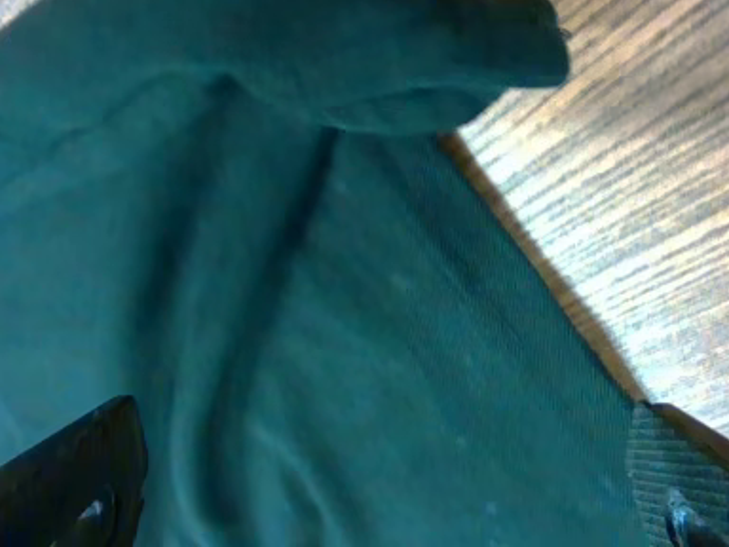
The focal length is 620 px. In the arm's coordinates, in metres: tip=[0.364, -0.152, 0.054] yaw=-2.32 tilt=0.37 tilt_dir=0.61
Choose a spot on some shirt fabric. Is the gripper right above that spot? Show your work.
Shirt fabric: at (274, 282)
Going straight down, the gripper lands at: (495, 262)
Offset right in the image ≈ -0.064 m
Offset up in the image ≈ -0.017 m
Image right, in the arm's axes = (cos(yaw), sin(yaw)) = (cos(-2.32), sin(-2.32)) = (-0.681, -0.732)
Image up, in the arm's axes = (-sin(yaw), cos(yaw)) = (0.732, -0.681)
Move = offset right × image right + offset up × image up = -0.064 × (-0.681, -0.732) + (-0.017) × (0.732, -0.681) = (0.031, 0.058) m
Goal = tip + move = (0.364, -0.152) + (0.031, 0.058) = (0.395, -0.094) m
Length of the move = √(0.031² + 0.058²) = 0.066 m
Lined up (within 0.02 m)? 0.066 ≥ 0.02, so no
